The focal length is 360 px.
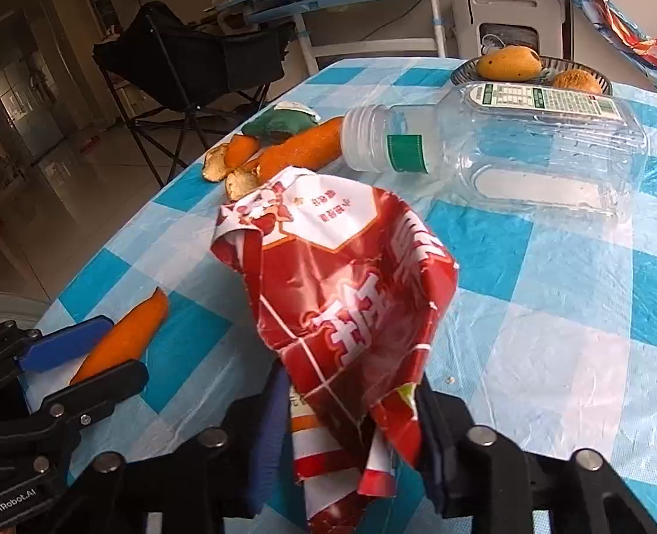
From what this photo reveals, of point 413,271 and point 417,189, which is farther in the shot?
point 417,189

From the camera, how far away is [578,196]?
157 mm

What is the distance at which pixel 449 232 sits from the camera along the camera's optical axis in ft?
0.557

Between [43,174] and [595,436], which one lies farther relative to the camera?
[43,174]

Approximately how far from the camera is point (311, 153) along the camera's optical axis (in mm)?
228

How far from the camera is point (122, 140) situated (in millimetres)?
2280

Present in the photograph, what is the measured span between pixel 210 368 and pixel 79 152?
3.677 meters

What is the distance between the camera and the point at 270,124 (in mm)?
258

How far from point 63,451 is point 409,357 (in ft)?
0.417

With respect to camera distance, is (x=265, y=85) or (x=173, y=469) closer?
(x=173, y=469)

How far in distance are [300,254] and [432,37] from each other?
137.4cm

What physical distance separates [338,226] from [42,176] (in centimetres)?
407.5

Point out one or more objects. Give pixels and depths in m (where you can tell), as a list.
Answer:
- crumpled red snack bag [347, 291]: 0.119 m
- empty clear plastic bottle [513, 150]

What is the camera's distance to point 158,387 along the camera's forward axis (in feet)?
0.478

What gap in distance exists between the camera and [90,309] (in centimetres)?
20.1

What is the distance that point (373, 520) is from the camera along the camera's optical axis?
0.091 metres

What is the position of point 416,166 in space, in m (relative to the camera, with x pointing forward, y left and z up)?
(0.180, -0.045, 0.053)

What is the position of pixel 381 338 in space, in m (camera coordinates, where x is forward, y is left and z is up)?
(0.111, -0.016, -0.022)
